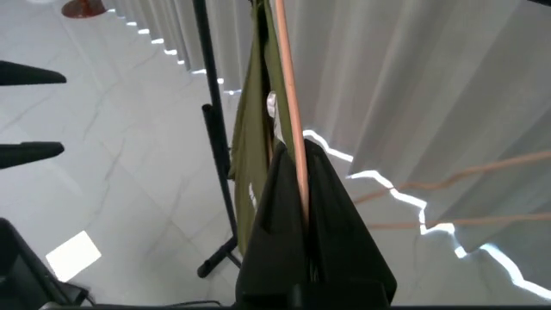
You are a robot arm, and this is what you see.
the point at (160, 133) depth (from camera): 5.2 feet.
shallower of the point at (478, 208) and the point at (139, 112): The point at (478, 208).
range to the point at (54, 111): 5.5 feet.
true distance the point at (478, 208) to the point at (139, 112): 5.8 feet.
farther of the point at (90, 93) and the point at (473, 132): The point at (90, 93).
lens-to-point at (28, 201) distance: 4.3 feet.
point-to-point distance the point at (28, 201)–the point at (473, 132): 6.2 feet.
real distance the point at (54, 111) to the point at (90, 93): 0.7 feet.
